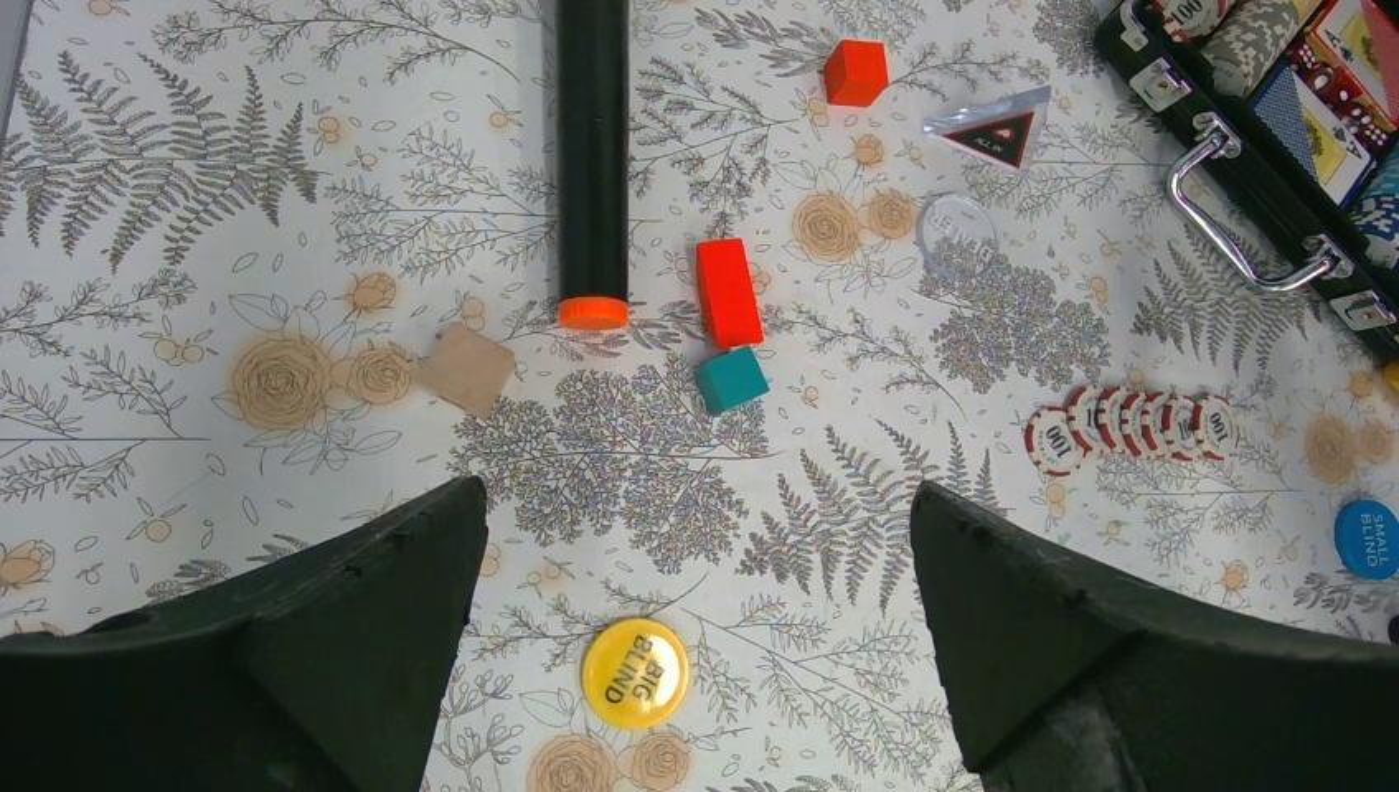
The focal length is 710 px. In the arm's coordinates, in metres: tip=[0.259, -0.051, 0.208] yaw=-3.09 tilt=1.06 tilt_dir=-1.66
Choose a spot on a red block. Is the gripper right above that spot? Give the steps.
Red block: pixel (721, 259)
Going straight down, the gripper lands at: (596, 511)
Gap right in the picture ≈ 0.056 m
Gap up in the picture ≈ 0.124 m
Picture right, in the arm's axes = (cos(yaw), sin(yaw)) = (cos(-3.09), sin(-3.09)) = (-0.999, -0.052)
Picture up, in the arm's axes = (-sin(yaw), cos(yaw)) = (0.052, -0.999)
Move = gap right * picture right + gap up * picture up = 0.056 * (-0.999, -0.052) + 0.124 * (0.052, -0.999) = (-0.049, -0.127) m
New position = tip + move = (0.259, -0.051) + (-0.049, -0.127) = (0.210, -0.178) m
Length of the move = sqrt((-0.049)^2 + (-0.127)^2) = 0.136 m
Lined up (within 0.02 m)? 0.136 >= 0.02, so no
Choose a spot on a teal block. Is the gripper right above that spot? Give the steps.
Teal block: pixel (731, 380)
Going straight down, the gripper lands at: (596, 511)
Gap right in the picture ≈ 0.059 m
Gap up in the picture ≈ 0.062 m
Picture right, in the arm's axes = (cos(yaw), sin(yaw)) = (cos(-3.09), sin(-3.09)) = (-0.999, -0.052)
Picture up, in the arm's axes = (-sin(yaw), cos(yaw)) = (0.052, -0.999)
Move = gap right * picture right + gap up * picture up = 0.059 * (-0.999, -0.052) + 0.062 * (0.052, -0.999) = (-0.056, -0.065) m
New position = tip + move = (0.259, -0.051) + (-0.056, -0.065) = (0.203, -0.116) m
Length of the move = sqrt((-0.056)^2 + (-0.065)^2) = 0.086 m
Lined up (within 0.02 m)? 0.086 >= 0.02, so no
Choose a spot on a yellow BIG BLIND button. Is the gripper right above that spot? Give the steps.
Yellow BIG BLIND button: pixel (639, 660)
Going straight down, the gripper lands at: (596, 511)
Gap right in the picture ≈ 0.021 m
Gap up in the picture ≈ -0.068 m
Picture right, in the arm's axes = (cos(yaw), sin(yaw)) = (cos(-3.09), sin(-3.09)) = (-0.999, -0.052)
Picture up, in the arm's axes = (-sin(yaw), cos(yaw)) = (0.052, -0.999)
Move = gap right * picture right + gap up * picture up = 0.021 * (-0.999, -0.052) + (-0.068) * (0.052, -0.999) = (-0.025, 0.067) m
New position = tip + move = (0.259, -0.051) + (-0.025, 0.067) = (0.234, 0.016) m
Length of the move = sqrt((-0.025)^2 + 0.067^2) = 0.072 m
Lined up (within 0.02 m)? 0.072 >= 0.02, so no
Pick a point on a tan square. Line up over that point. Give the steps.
Tan square: pixel (469, 370)
Going straight down, the gripper lands at: (596, 511)
Gap right in the picture ≈ -0.059 m
Gap up in the picture ≈ 0.059 m
Picture right, in the arm's axes = (cos(yaw), sin(yaw)) = (cos(-3.09), sin(-3.09)) = (-0.999, -0.052)
Picture up, in the arm's axes = (-sin(yaw), cos(yaw)) = (0.052, -0.999)
Move = gap right * picture right + gap up * picture up = -0.059 * (-0.999, -0.052) + 0.059 * (0.052, -0.999) = (0.062, -0.056) m
New position = tip + move = (0.259, -0.051) + (0.062, -0.056) = (0.321, -0.107) m
Length of the move = sqrt(0.062^2 + (-0.056)^2) = 0.084 m
Lined up to begin with (within 0.02 m)? 0.084 >= 0.02, so no
